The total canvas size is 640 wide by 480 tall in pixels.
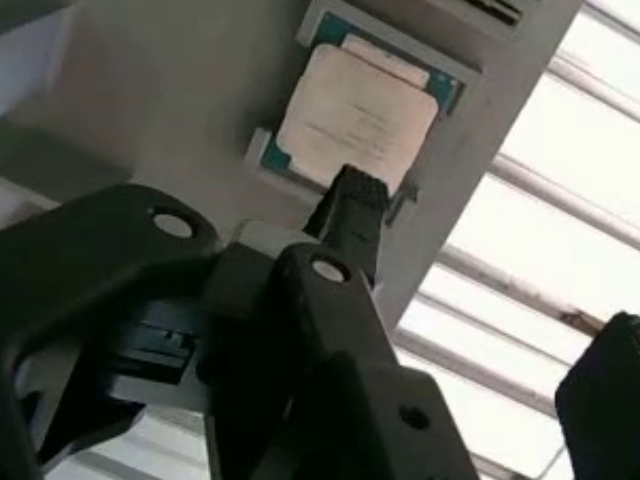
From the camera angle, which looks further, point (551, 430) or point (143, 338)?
point (551, 430)

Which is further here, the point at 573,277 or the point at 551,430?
the point at 551,430

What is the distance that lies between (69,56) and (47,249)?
21.2 centimetres

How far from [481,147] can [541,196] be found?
3.0cm

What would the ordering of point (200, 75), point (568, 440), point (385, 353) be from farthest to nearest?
point (200, 75)
point (568, 440)
point (385, 353)

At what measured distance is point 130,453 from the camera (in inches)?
14.65

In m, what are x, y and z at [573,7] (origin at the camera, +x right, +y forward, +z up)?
(0.080, 0.264, 0.073)

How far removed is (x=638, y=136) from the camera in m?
0.284

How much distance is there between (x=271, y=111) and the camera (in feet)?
0.960

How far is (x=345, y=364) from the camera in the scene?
0.094 m

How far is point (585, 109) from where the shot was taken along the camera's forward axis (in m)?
0.283

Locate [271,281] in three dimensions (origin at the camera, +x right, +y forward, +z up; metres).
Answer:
(-0.006, 0.116, -0.006)

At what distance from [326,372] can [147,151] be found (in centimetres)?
22.2

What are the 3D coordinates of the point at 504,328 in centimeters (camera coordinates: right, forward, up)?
(7.2, 32.2, -3.4)

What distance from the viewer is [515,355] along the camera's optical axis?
1.071ft

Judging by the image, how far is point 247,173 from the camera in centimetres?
30.2

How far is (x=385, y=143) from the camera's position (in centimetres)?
27.5

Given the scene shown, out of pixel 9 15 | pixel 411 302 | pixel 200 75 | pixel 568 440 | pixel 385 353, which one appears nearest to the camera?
pixel 385 353

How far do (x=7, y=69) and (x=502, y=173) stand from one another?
159 millimetres

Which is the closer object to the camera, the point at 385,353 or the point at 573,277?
the point at 385,353

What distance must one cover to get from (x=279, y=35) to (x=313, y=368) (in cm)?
20.1

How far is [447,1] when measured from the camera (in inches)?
9.71

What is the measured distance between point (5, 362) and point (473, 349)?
264mm
